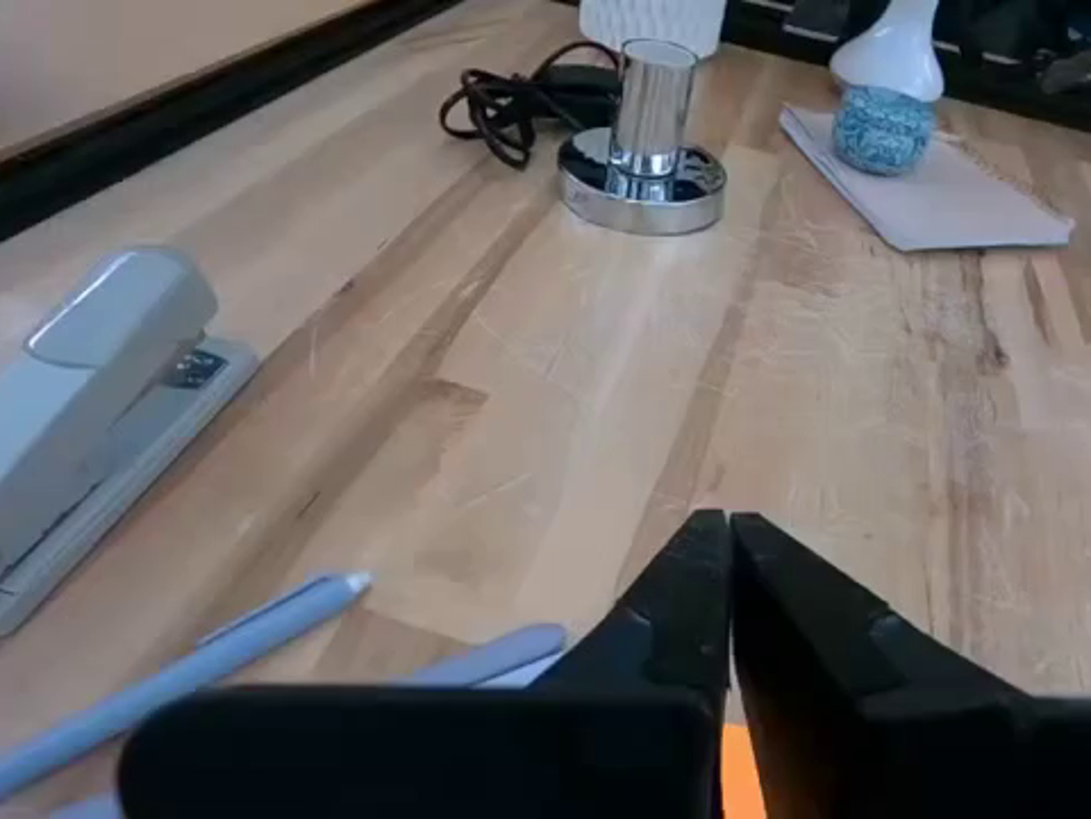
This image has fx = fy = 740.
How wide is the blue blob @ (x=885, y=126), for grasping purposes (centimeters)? Somewhere near 6.4 cm.
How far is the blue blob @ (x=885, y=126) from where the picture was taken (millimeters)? Approximately 461 mm.
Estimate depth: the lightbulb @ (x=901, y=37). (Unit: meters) 0.476 m or so.
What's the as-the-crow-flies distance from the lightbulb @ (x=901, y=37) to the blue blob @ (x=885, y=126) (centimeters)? Looks like 6.8 cm.
